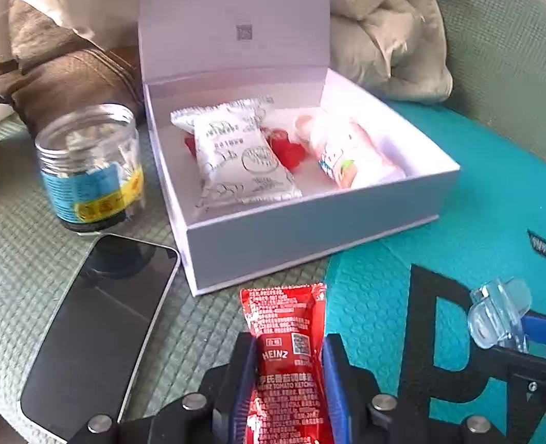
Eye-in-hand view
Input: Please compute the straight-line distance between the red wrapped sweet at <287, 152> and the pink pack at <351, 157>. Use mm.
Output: 69 millimeters or so.
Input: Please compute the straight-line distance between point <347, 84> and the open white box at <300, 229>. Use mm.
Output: 231 millimeters or so.
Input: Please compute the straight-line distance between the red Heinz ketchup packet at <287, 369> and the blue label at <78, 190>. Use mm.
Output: 173 millimeters or so.
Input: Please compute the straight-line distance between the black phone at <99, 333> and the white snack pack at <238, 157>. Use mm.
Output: 150 millimeters or so.
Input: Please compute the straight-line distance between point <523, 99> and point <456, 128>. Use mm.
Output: 207 millimeters or so.
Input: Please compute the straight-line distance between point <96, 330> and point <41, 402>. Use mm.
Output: 60 millimeters or so.
